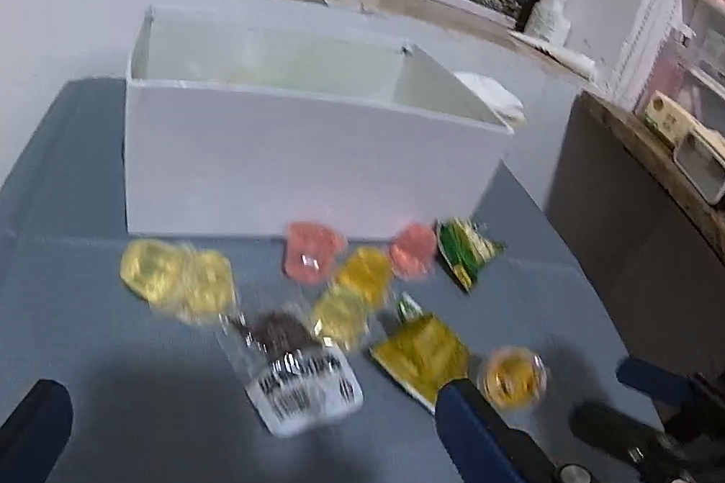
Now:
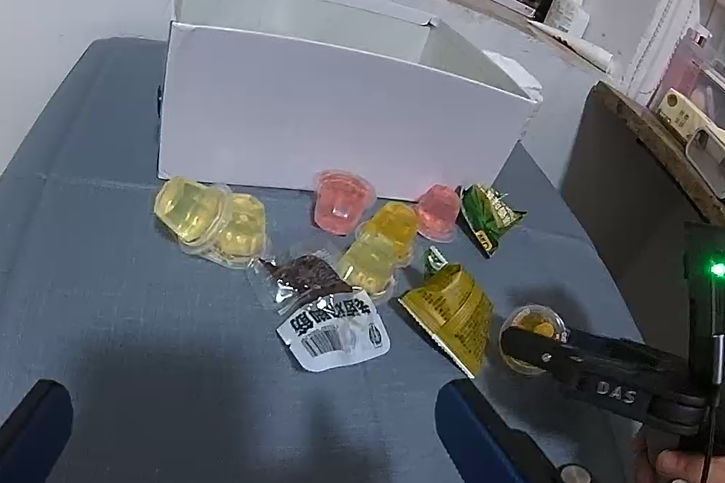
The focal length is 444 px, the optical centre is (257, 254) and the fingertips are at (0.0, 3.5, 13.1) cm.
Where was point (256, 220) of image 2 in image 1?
[224, 277]
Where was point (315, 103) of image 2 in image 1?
[279, 153]
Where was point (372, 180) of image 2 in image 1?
[345, 223]
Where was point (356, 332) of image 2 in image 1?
[325, 390]
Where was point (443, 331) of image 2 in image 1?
[417, 381]
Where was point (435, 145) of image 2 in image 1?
[408, 182]
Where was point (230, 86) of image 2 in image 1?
[191, 142]
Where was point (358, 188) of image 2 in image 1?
[328, 236]
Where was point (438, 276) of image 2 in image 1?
[410, 326]
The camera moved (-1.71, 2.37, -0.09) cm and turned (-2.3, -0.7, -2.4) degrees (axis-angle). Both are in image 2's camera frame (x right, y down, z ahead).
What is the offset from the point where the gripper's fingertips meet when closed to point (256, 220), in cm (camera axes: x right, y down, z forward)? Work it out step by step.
In image 1: (224, 277)
Lens distortion: small
Without the rotation = (224, 277) rotated by (2.3, 0.7, 2.4) degrees = (229, 258)
Parallax in y = 258 − 220 = 38 px
Pixels from centre = 258 − 254 = 4 px
Depth = (focal length × move down − pixels from centre × move ahead) ÷ parallax = (444 × 2.37 − 4 × (-0.09)) ÷ 38 = (1052.28 − (-0.36)) ÷ 38 = 1052.64 ÷ 38 = 27.7 cm
Right of the camera = (x − centre x) × depth ÷ focal length = (256 − 257) × 27.7 ÷ 444 = -0.1 cm
Down from the camera = (y − centre y) × depth ÷ focal length = (220 − 254) × 27.7 ÷ 444 = -2.1 cm
From the fingertips = (right, down, depth) − fingertips = (-0.1, -2.1, 27.7) − (0.0, 3.5, 13.1) = (-0.1, -5.6, 14.6) cm
Is that point where the fingertips would close? no
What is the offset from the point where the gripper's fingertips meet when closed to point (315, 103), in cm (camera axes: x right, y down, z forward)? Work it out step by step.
In image 1: (279, 153)
Lens distortion: too large to triangulate
Depth by eye ≈ 27.9 cm
Right of the camera ≈ 3.8 cm
Down from the camera ≈ -10.0 cm
From the fingertips = (right, down, depth) − fingertips = (3.8, -10.0, 27.9) − (0.0, 3.5, 13.1) = (3.8, -13.5, 14.8) cm
Is that point where the fingertips would close? no
